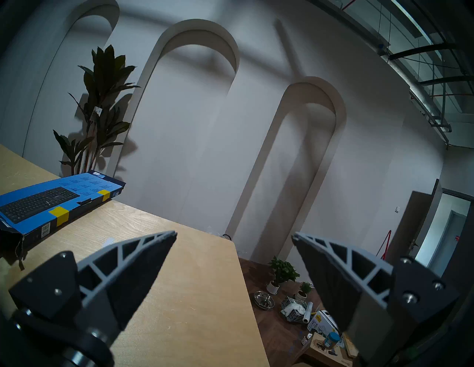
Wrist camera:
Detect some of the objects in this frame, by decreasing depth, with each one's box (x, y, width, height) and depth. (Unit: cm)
1. small potted plant: [267, 256, 33, 38], 178.5 cm
2. small potted plant: [295, 282, 17, 20], 175.5 cm
3. round metal tray: [253, 291, 22, 19], 168.8 cm
4. wire basket: [281, 296, 27, 28], 151.9 cm
5. white paper roll: [303, 302, 10, 22], 151.4 cm
6. white box: [307, 310, 32, 26], 135.1 cm
7. tall green potted plant: [54, 45, 85, 129], 125.2 cm
8. blue plastic jar: [323, 332, 17, 17], 98.3 cm

